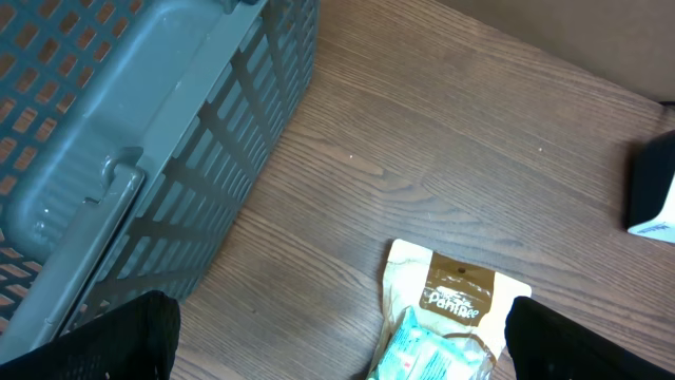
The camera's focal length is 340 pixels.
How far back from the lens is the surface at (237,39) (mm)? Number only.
196
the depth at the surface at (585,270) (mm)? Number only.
400
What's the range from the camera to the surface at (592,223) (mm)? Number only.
411
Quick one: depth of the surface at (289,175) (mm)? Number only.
421
